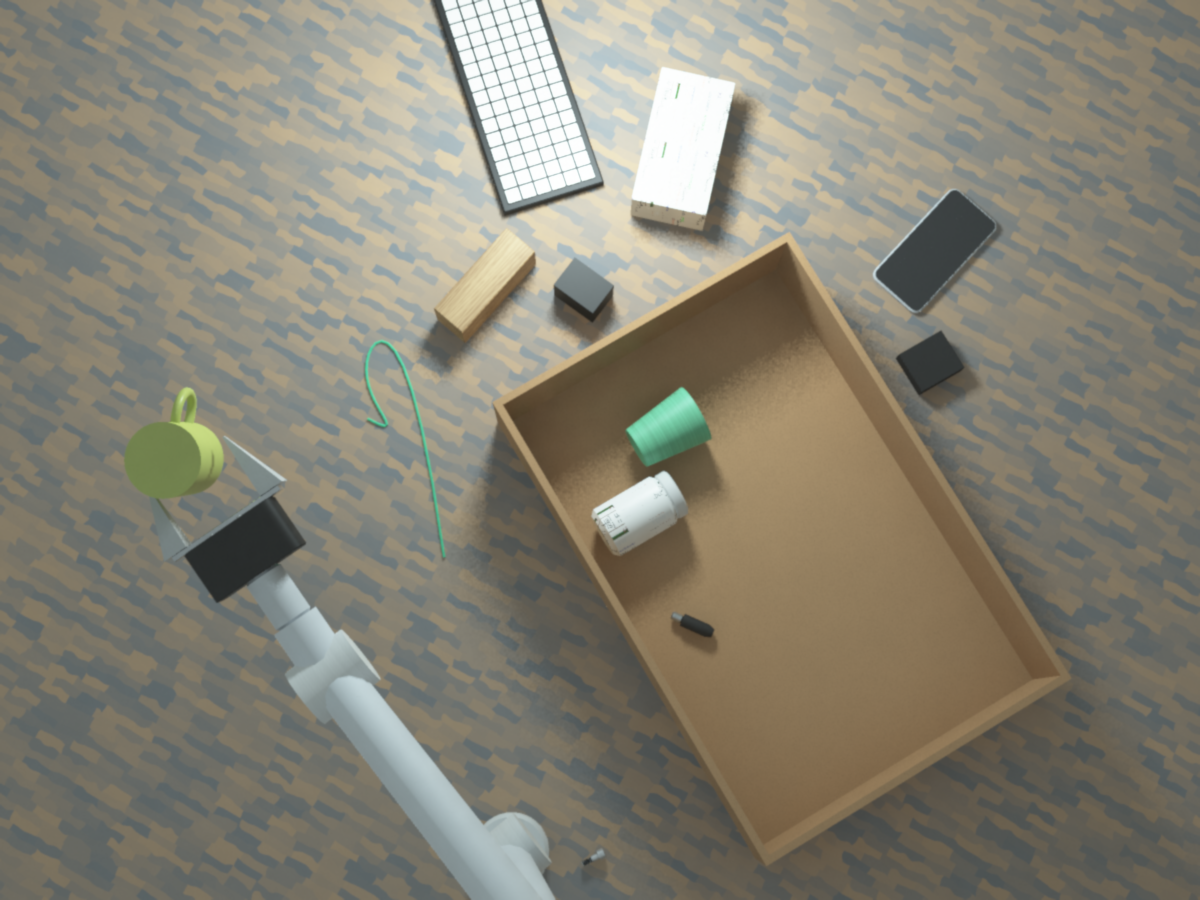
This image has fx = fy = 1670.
the box located at x=929, y=362 depth (m): 2.0
line length the point at x=253, y=667 to the phone located at x=934, y=251 (m): 1.0
the phone located at x=934, y=251 depth (from camera) (m): 2.1
the block located at x=583, y=290 camera depth (m): 2.0
